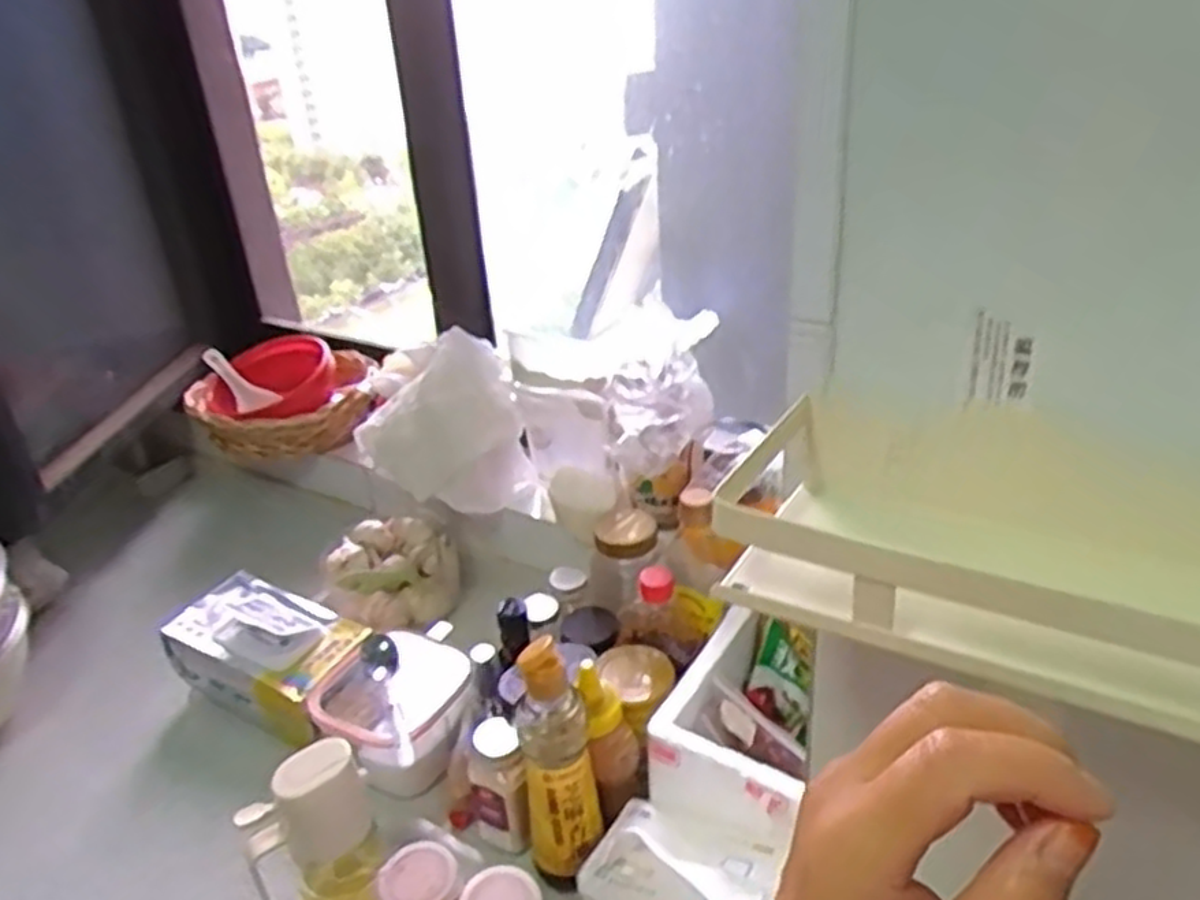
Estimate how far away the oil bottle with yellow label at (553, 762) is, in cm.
72.2
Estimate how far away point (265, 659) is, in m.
0.93
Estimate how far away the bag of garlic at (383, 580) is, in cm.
110.8
